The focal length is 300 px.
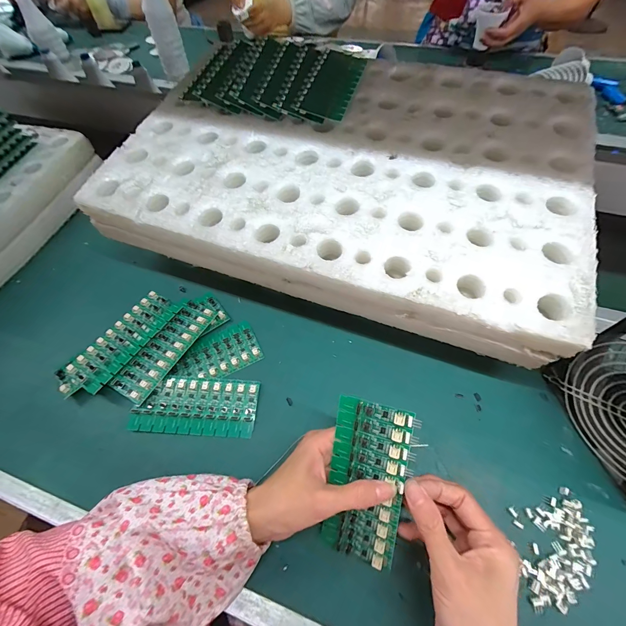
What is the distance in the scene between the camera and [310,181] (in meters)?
0.356

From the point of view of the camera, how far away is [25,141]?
1.741 ft

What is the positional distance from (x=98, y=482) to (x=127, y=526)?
5.37 inches

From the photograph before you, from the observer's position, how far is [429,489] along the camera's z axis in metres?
0.246

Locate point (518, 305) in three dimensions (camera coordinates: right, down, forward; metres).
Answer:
(0.185, -0.007, 0.273)

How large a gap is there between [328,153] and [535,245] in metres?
0.250

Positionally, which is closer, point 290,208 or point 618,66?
point 290,208

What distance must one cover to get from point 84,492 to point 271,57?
596 mm

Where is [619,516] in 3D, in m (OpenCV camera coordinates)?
(0.284, 0.189, 0.280)

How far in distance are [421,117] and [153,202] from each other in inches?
13.70

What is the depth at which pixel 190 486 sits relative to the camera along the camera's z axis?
25.8 cm

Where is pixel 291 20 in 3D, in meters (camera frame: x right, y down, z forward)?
(-0.066, -0.902, 0.934)

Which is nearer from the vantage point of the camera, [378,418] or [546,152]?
[378,418]

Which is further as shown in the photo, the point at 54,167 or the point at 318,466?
the point at 54,167

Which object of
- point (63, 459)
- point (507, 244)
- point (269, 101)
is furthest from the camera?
point (269, 101)

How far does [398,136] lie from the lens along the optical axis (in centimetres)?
37.8

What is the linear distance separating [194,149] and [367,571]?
1.645 feet

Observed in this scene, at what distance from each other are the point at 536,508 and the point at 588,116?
0.442m

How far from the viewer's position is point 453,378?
14.03 inches

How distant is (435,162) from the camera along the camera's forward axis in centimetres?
35.1

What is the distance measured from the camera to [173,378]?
36.2 centimetres

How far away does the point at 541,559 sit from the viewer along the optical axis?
26.6cm

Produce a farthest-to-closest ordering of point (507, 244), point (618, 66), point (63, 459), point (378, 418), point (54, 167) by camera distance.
point (618, 66)
point (54, 167)
point (63, 459)
point (507, 244)
point (378, 418)
